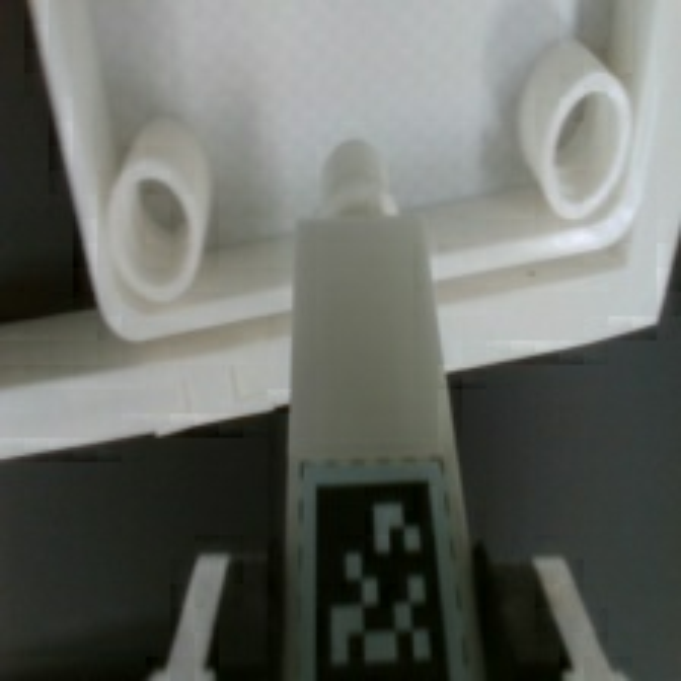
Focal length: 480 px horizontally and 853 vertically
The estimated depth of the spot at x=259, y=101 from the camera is 20 cm.
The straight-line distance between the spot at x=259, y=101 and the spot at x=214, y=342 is 6 cm.
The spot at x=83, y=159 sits 18 cm from the camera.
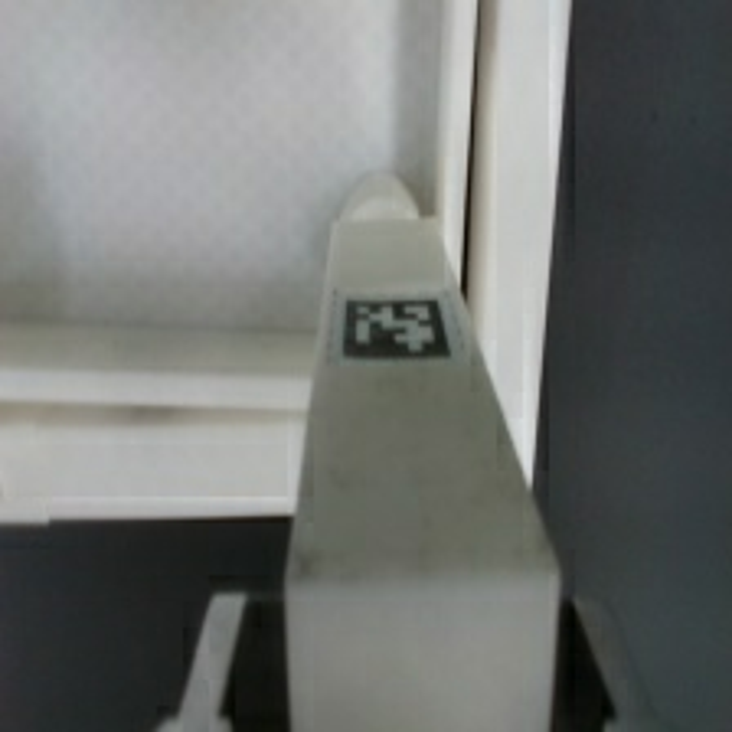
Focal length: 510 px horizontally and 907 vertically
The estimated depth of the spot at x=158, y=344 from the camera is 19 cm.
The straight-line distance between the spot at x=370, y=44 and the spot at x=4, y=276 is 14 cm.
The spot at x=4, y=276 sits 19 cm from the camera.
